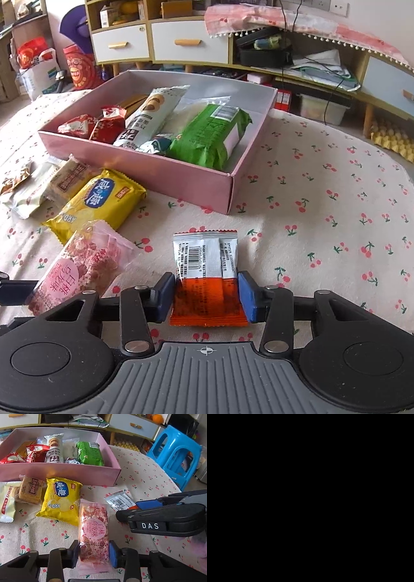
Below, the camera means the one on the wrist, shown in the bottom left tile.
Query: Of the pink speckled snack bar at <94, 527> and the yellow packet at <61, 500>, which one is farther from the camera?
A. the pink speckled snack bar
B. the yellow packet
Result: B
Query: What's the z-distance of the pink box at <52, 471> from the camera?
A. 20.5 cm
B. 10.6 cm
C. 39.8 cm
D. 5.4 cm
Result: A
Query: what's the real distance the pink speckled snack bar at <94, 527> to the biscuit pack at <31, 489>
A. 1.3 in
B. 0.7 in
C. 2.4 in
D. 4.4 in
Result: D
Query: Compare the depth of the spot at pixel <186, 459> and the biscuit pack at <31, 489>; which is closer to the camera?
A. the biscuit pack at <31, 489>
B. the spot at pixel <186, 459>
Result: A
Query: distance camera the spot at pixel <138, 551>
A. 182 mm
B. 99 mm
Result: A
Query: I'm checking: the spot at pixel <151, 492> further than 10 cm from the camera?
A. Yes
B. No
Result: A
